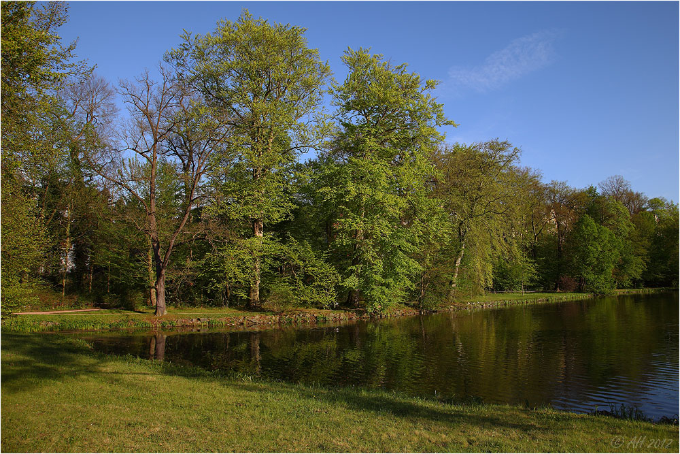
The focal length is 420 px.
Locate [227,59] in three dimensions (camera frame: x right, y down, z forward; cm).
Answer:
(-674, -1002, 2542)

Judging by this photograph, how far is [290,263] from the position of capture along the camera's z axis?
85.7 ft

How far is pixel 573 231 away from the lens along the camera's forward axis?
161 ft

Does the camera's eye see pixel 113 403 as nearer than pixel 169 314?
Yes

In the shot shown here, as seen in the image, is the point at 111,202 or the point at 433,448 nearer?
the point at 433,448

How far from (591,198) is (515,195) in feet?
96.2

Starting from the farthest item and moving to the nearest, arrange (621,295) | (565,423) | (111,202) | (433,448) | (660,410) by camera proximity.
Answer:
(621,295) → (111,202) → (660,410) → (565,423) → (433,448)

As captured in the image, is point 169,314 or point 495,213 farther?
point 495,213

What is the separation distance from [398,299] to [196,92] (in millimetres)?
17559

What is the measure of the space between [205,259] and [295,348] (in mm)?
9787

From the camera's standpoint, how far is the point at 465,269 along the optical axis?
33.5 meters

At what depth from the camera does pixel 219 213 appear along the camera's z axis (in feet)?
79.1

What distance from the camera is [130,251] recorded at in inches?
1010

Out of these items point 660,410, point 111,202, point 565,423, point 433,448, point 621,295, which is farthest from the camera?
point 621,295

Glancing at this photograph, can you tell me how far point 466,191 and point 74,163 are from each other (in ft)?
88.7

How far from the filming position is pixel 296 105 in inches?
1047

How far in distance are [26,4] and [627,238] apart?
59.1 m

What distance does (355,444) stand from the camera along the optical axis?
600 cm

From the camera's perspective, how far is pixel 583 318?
25453 mm

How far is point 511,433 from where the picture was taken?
6492mm

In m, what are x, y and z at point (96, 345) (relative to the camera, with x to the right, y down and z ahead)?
(-8.92, 4.33, 15.53)

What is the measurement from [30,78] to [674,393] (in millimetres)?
17938

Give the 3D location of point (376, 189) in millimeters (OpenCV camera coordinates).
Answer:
(2237, -2300, 26109)
